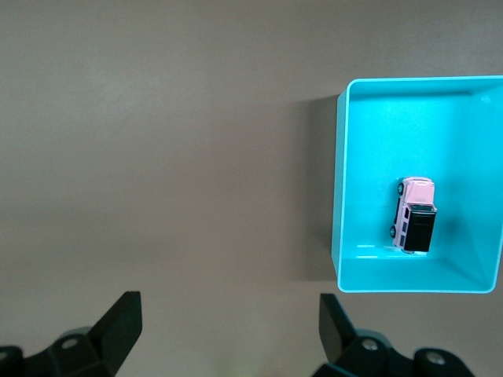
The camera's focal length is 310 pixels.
est. distance the turquoise bin located at column 432, row 127 to the pink jeep toy located at column 411, row 232	7.2 inches.
sensor-to-turquoise bin located at column 432, row 127 distance	20.3 inches.
the pink jeep toy located at column 411, row 232 long side	5.1 inches.
lens-to-pink jeep toy located at column 411, row 232 distance	19.8 inches.
